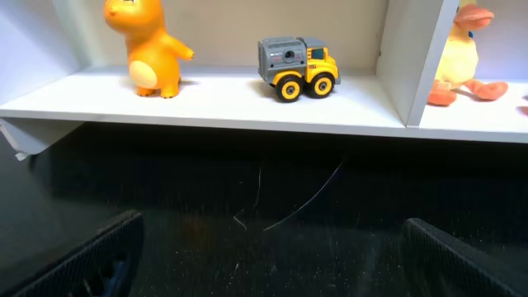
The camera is 14.5 cm above the shelf.
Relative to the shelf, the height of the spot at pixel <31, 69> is 2.9 cm.
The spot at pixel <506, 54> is 3.0 cm above the shelf.
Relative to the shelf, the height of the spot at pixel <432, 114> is 0.0 cm.
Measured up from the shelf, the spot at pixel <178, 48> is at 6.1 cm.
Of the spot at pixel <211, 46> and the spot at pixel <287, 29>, the spot at pixel <287, 29> is higher.
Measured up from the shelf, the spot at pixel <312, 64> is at 4.3 cm.
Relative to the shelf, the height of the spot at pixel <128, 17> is 10.4 cm.
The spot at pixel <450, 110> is 0.0 cm above the shelf.
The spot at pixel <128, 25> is 9.6 cm above the shelf.
